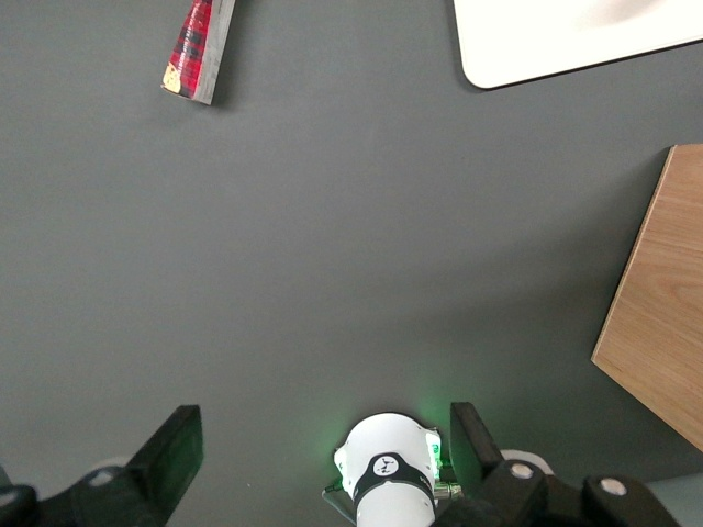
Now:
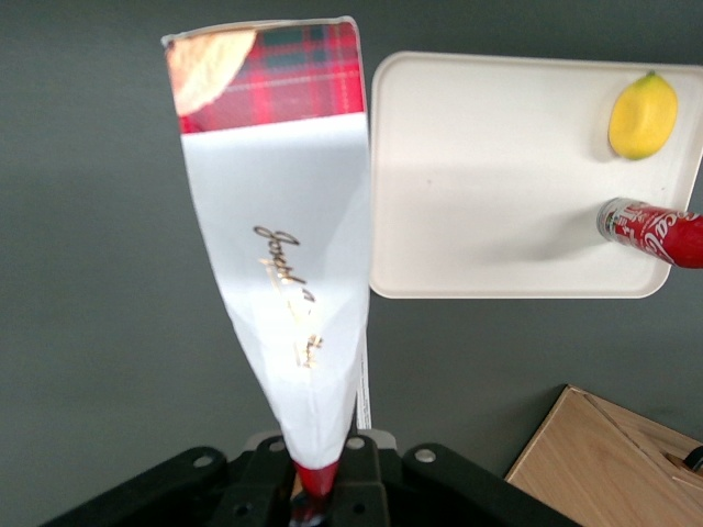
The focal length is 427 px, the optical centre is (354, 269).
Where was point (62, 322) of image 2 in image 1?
[222, 172]
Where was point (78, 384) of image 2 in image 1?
[242, 229]
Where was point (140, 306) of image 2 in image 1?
[281, 144]
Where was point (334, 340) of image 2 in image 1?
out of view
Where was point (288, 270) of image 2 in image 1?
out of view
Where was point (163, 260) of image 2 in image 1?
[293, 96]
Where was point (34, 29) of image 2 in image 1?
out of view
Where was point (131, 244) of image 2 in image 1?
[266, 87]
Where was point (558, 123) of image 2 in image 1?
out of view
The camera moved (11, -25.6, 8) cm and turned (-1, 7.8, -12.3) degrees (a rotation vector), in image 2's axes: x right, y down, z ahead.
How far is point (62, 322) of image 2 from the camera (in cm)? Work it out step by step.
Same point in image 1: (222, 172)
Lens distortion: small
With the camera's turn undone = (222, 172) rotated by (1, -7.8, 12.3) degrees = (181, 125)
Shift in y = 125 - 322 = -197 px
Pixels from centre = 125 - 269 = -144 px
Depth = (focal length * move down - pixels from centre * move ahead) / shift = (427 * (-25.6) - (-144) * 8) / (-197) = (-10931.2 - (-1152)) / (-197) = -9779.2 / (-197) = 49.6 cm
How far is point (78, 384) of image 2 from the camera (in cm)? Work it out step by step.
Same point in image 1: (242, 229)
Lens distortion: small
With the camera's turn undone = (242, 229) rotated by (1, -7.8, 12.3) degrees = (190, 189)
Shift in y = 189 - 384 = -195 px
Pixels from centre = 189 - 269 = -80 px
Depth = (focal length * move down - pixels from centre * move ahead) / shift = (427 * (-25.6) - (-80) * 8) / (-195) = (-10931.2 - (-640)) / (-195) = -10291.2 / (-195) = 52.8 cm
